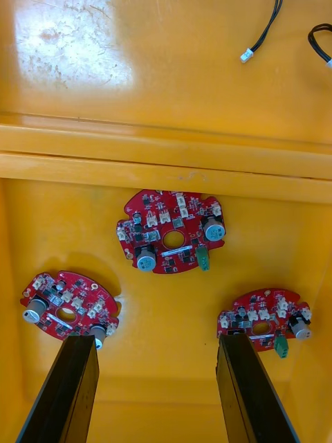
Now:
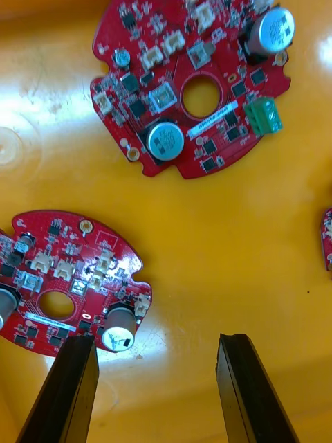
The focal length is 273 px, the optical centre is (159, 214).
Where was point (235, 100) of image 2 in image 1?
[191, 245]
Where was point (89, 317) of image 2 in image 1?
[81, 325]
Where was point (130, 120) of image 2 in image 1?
[133, 241]
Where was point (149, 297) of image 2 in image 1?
[116, 325]
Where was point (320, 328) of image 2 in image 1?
[207, 364]
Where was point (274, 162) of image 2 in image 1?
[205, 276]
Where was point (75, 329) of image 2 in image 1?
[71, 328]
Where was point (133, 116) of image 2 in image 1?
[135, 240]
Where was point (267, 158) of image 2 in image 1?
[202, 274]
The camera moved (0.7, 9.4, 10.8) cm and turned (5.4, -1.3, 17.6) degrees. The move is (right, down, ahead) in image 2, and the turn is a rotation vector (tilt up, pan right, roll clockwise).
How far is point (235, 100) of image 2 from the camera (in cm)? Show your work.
In image 1: (191, 245)
Lens distortion: small
Without the rotation = (191, 245) rotated by (-5.4, 1.3, -17.6) degrees = (210, 259)
Shift in y = 259 - 100 = 159 px
Pixels from centre = 259 - 214 = 45 px
Depth = (focal length · move down - pixels from centre · move ahead) / shift = (273 · 9.4 - 45 · 10.8) / 159 = (2566.2 - 486) / 159 = 2080.2 / 159 = 13.1 cm
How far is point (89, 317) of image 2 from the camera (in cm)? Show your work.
In image 1: (81, 325)
Lens distortion: small
Without the rotation = (81, 325) rotated by (-5.4, 1.3, -17.6) degrees = (127, 374)
Shift in y = 374 - 317 = 57 px
Pixels from centre = 374 - 214 = 160 px
Depth = (focal length · move down - pixels from centre · move ahead) / shift = (273 · 9.4 - 160 · 10.8) / 57 = (2566.2 - 1728) / 57 = 838.2 / 57 = 14.7 cm
